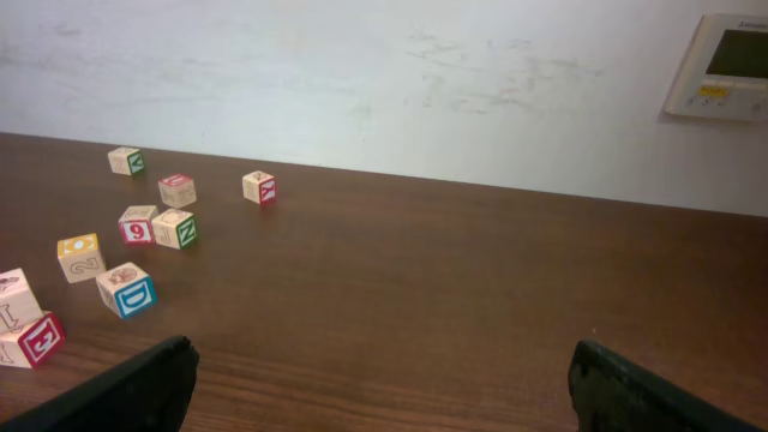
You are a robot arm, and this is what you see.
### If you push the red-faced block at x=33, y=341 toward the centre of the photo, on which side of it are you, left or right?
left

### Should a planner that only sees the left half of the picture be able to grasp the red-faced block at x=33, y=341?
yes

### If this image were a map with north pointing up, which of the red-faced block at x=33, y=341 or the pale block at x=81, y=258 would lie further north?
the pale block

